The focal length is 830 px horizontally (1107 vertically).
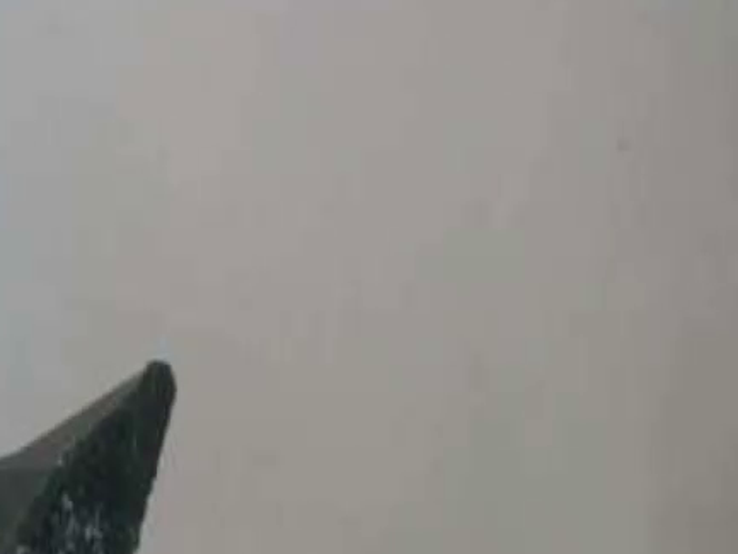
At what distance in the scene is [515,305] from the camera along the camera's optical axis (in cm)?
54.5

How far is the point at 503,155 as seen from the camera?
0.509 meters

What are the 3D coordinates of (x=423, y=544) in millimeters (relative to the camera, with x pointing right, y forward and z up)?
(43, 630, -154)

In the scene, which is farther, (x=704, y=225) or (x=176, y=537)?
(x=176, y=537)

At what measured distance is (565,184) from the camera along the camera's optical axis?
0.511m

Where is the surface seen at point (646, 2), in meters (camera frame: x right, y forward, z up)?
(0.159, 0.464, 0.117)

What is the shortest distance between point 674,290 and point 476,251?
0.425 feet

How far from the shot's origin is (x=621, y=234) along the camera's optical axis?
1.693 ft

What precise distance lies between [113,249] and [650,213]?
1.157ft

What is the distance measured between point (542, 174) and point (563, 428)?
0.145m

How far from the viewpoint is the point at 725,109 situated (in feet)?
1.571

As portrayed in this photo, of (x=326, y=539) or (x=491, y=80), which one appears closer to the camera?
(x=491, y=80)

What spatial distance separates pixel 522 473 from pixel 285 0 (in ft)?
0.964

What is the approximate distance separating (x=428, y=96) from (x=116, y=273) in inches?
9.22

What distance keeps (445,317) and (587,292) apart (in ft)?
0.310

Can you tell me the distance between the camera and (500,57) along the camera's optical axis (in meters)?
0.488

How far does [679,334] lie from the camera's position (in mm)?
534

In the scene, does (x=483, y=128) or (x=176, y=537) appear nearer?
(x=483, y=128)

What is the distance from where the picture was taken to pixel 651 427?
56.2cm

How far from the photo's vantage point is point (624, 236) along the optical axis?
0.517 meters

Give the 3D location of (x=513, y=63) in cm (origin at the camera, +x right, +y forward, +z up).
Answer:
(8.7, 48.8, 9.4)
